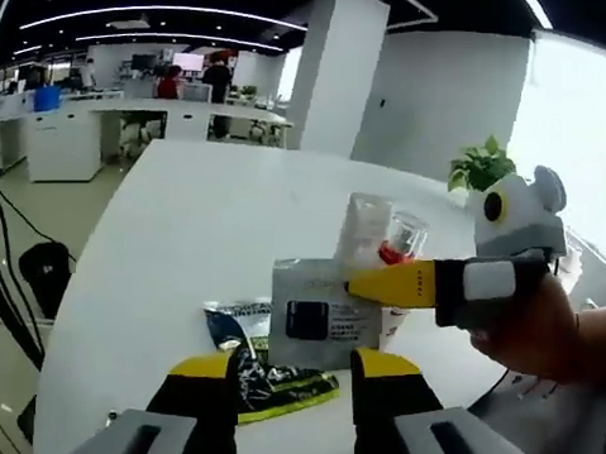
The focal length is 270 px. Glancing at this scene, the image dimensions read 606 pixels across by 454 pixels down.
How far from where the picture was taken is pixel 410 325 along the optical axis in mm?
360

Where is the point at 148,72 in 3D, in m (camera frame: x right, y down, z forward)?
(-2.744, -2.803, 3.633)

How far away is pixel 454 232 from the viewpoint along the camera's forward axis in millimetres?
790

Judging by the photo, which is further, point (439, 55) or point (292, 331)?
point (439, 55)

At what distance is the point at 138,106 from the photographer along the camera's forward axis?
77.71 inches

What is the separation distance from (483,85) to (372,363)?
3052 mm

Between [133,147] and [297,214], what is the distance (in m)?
3.47

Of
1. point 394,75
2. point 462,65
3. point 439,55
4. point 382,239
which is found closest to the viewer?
point 382,239

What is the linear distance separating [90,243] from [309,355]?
0.40 metres

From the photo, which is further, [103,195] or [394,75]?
[394,75]

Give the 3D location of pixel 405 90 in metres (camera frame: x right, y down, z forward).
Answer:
(1.335, -1.752, 2.943)

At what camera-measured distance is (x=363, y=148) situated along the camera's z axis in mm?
3668

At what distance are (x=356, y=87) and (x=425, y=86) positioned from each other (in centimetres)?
90.1

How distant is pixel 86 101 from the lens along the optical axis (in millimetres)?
2081

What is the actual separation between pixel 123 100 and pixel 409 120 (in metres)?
3.49

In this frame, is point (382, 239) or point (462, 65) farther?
point (462, 65)

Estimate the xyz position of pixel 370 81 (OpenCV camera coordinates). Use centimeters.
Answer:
(78.1, -165.8, 266.9)

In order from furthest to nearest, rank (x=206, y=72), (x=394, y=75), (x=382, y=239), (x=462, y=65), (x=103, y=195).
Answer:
1. (x=206, y=72)
2. (x=394, y=75)
3. (x=462, y=65)
4. (x=103, y=195)
5. (x=382, y=239)

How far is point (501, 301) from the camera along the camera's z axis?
11.7 centimetres

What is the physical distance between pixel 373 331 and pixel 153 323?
246mm

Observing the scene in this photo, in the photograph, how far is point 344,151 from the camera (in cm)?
300.2

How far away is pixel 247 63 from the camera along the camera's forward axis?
4705 mm

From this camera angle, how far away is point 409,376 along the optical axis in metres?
0.08
